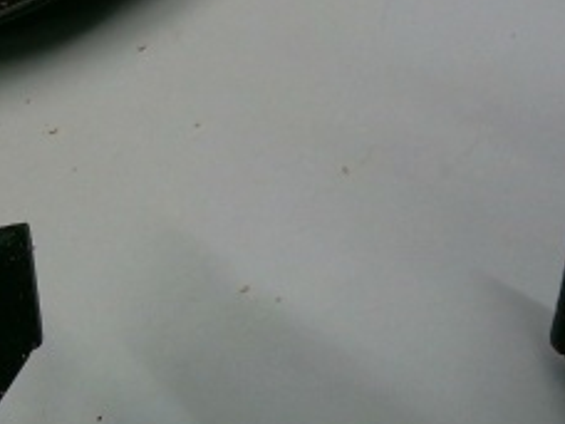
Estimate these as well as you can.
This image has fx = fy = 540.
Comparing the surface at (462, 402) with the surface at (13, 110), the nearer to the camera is the surface at (462, 402).
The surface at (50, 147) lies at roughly 0.15m from the camera.
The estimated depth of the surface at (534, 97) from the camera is 0.14m.
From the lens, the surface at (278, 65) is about 0.16m away.
